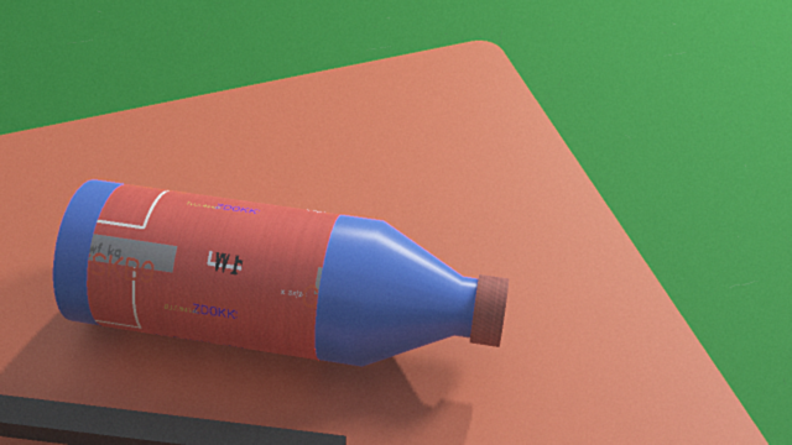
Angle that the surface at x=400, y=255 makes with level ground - 27 degrees
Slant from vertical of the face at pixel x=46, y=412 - 90 degrees
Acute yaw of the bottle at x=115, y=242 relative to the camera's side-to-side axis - 10 degrees
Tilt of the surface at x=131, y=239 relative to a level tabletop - 25 degrees
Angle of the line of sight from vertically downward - 43 degrees
